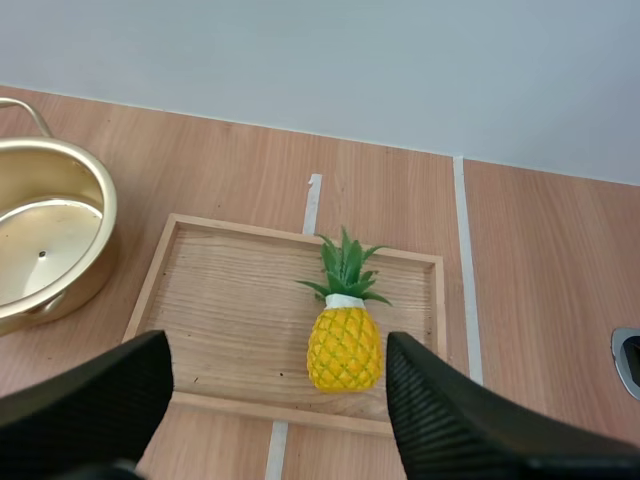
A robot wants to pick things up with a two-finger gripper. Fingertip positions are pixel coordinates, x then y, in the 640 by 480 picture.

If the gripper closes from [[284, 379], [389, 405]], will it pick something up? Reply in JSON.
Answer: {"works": false, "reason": "slips"}

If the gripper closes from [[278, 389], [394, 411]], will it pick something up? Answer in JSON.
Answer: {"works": false, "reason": "slips"}

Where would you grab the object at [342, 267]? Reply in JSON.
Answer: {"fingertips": [[296, 306], [400, 329]]}

